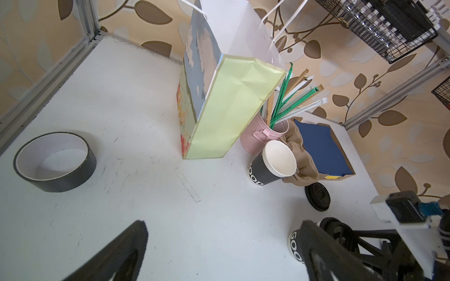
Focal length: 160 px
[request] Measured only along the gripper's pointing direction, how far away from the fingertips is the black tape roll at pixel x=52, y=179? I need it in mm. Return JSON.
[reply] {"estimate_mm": 130}
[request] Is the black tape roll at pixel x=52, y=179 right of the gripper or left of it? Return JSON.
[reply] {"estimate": "left"}
